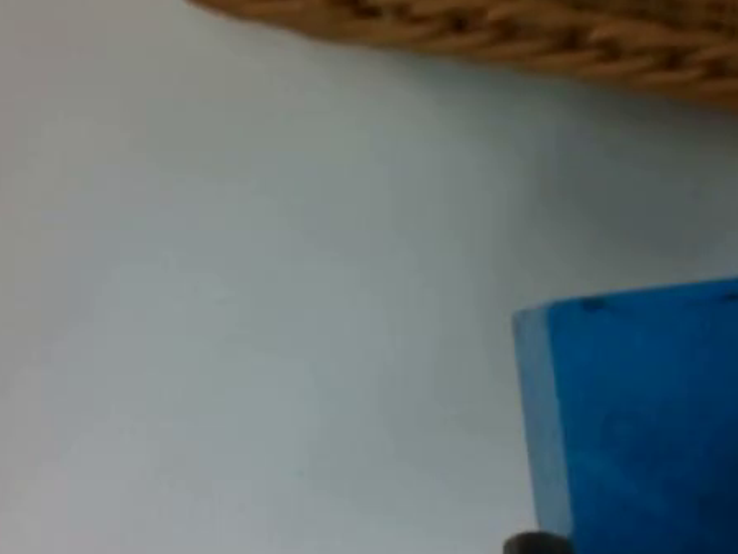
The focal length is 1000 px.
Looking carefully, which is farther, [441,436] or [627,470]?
[441,436]

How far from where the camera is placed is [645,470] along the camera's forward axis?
0.111m

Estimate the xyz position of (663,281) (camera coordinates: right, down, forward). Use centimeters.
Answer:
(8.6, 0.1, 29.0)

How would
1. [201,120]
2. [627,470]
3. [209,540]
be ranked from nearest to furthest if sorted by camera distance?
[627,470] < [209,540] < [201,120]

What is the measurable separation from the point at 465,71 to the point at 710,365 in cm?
20.8

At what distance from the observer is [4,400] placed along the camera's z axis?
29.7 centimetres

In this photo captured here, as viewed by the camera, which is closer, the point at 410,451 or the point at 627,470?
the point at 627,470

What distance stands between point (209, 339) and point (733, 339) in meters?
0.204

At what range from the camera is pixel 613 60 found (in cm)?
24.4

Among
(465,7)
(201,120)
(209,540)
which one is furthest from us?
(201,120)

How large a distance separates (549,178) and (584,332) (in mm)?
187

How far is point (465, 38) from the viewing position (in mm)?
246

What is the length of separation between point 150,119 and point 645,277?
0.512 feet

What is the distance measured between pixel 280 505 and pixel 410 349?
58mm

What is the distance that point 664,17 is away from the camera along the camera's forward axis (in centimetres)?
28.9

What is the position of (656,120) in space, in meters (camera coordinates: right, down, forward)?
(0.086, -0.047, 0.300)

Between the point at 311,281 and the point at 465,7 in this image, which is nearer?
the point at 465,7

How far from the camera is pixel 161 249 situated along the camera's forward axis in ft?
0.996

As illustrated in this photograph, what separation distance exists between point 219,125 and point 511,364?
11.4cm

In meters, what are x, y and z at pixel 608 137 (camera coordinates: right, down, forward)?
(0.072, -0.042, 0.300)

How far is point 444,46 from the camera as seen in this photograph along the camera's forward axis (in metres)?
0.249

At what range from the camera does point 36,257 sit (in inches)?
12.04

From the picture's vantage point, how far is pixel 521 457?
283 millimetres
